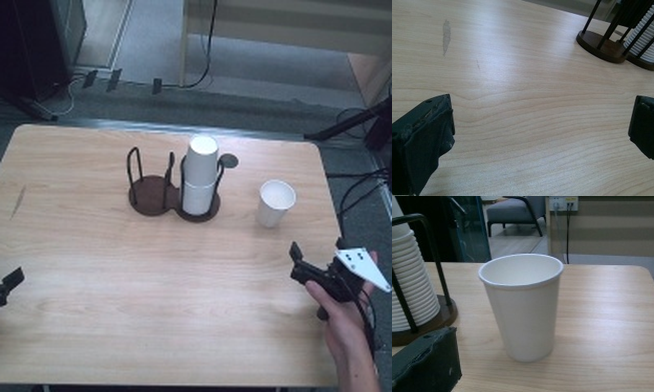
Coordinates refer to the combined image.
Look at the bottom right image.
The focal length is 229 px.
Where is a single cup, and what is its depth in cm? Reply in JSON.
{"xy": [523, 306], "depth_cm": 18.7}
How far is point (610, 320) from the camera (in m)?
0.29
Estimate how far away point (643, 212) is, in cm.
131.3
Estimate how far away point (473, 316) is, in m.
0.31
